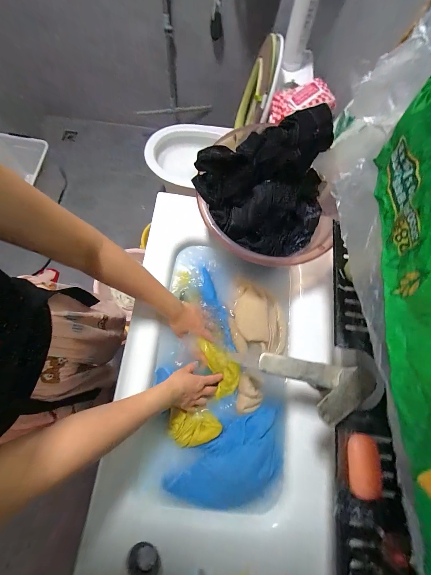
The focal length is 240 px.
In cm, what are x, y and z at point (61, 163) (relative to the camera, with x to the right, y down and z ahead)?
(-100.8, -81.0, 157.3)

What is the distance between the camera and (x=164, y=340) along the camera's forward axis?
0.568 meters

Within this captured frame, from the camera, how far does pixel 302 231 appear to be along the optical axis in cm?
59.2

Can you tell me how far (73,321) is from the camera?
50.3cm

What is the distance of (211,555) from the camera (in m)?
0.452

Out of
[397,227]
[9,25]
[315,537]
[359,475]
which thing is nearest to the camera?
[397,227]

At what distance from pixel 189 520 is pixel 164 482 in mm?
81

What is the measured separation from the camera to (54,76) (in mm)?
1439

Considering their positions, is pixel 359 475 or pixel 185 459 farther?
pixel 185 459

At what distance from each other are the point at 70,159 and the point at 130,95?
56.5 centimetres

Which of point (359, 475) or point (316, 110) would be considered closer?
point (359, 475)

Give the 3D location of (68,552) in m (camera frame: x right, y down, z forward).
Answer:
(-0.260, 0.469, 0.425)

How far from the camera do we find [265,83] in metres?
0.939

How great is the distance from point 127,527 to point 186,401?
0.244m

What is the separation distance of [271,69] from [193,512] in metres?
1.333

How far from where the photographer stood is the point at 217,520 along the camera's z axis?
1.560 feet

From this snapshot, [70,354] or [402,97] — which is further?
[70,354]

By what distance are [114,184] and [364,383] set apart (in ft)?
5.465

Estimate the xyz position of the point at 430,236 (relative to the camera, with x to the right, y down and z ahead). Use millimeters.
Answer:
(188, -45, 210)

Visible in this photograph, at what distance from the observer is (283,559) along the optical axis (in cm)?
44.8

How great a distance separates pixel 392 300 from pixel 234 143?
0.470 m

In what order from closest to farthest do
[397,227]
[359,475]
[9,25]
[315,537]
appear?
1. [397,227]
2. [359,475]
3. [315,537]
4. [9,25]

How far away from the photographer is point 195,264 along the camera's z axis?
24.32 inches
